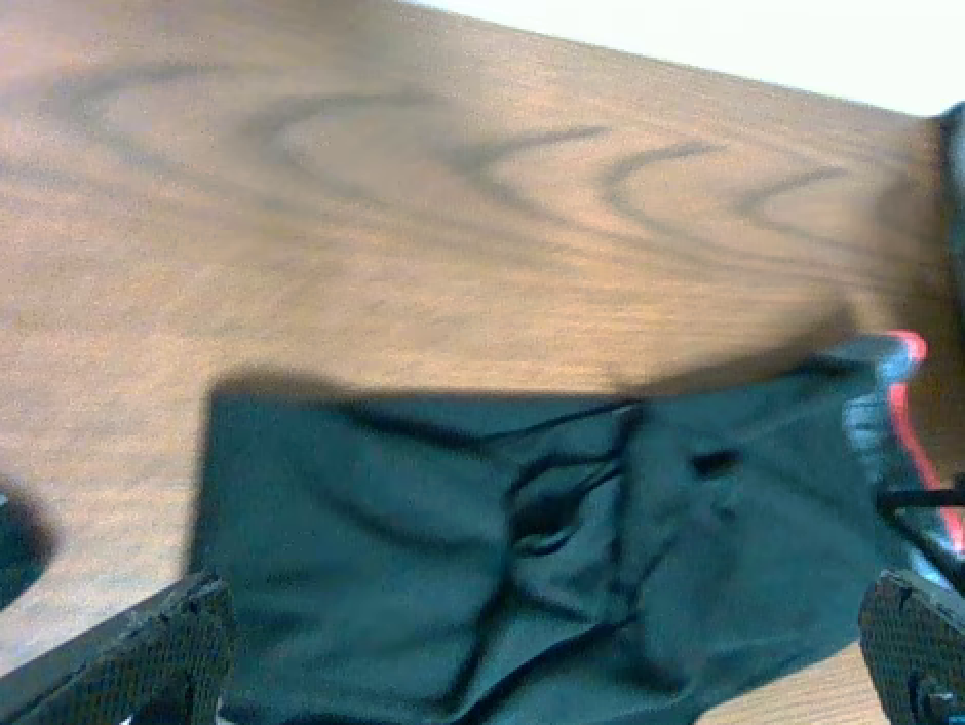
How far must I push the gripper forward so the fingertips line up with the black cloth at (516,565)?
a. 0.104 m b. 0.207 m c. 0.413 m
b.

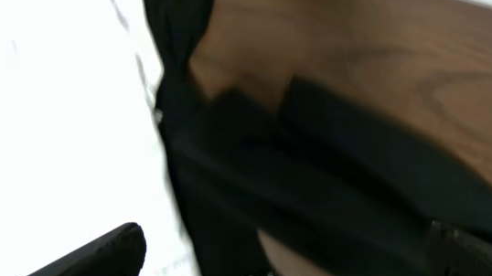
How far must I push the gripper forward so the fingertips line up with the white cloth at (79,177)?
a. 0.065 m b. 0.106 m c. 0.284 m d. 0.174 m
b.

